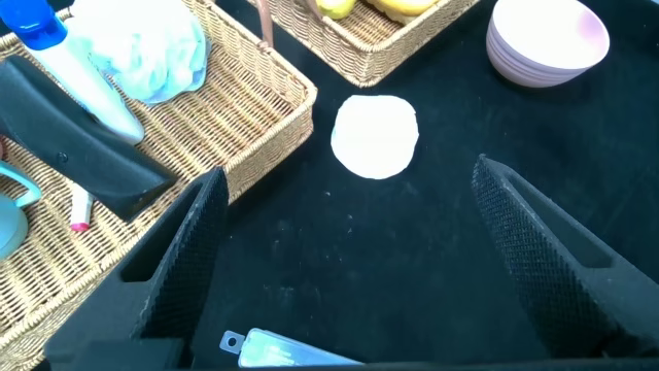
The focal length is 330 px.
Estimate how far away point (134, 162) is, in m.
0.302
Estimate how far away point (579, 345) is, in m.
0.073
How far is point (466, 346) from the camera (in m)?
0.317
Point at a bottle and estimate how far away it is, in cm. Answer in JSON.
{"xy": [31, 20], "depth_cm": 23.4}
